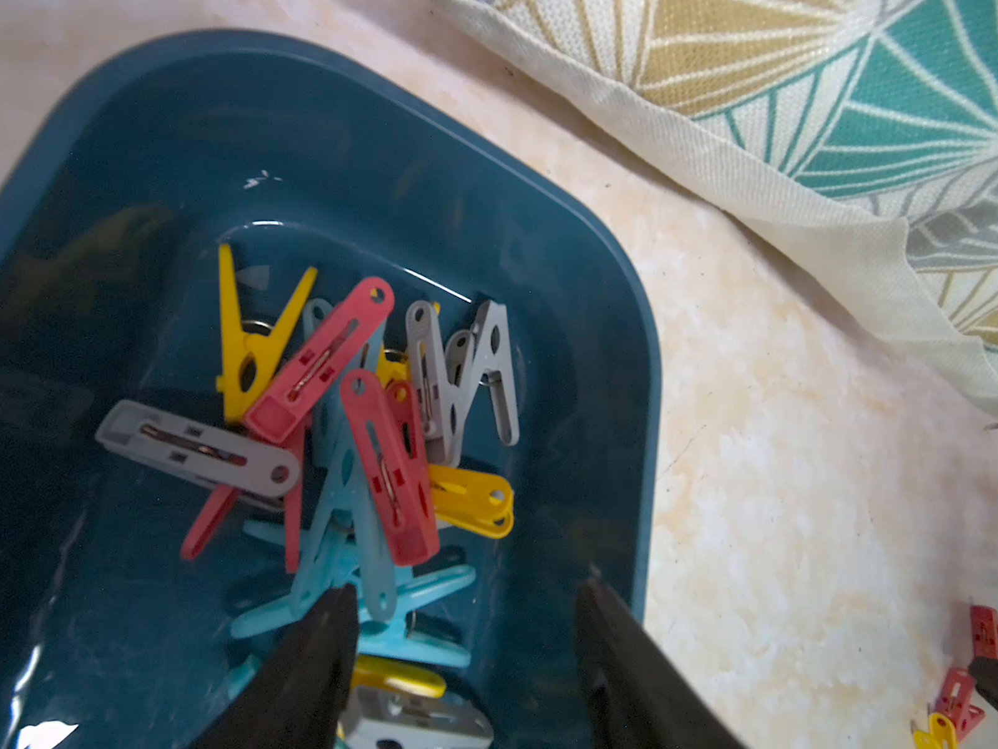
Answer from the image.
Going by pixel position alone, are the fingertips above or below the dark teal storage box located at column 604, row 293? below
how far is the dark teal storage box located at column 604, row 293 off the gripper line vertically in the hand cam up: 1.7 inches
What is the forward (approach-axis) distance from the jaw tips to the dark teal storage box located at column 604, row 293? roughly 3.2 inches
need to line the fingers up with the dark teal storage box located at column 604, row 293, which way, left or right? right
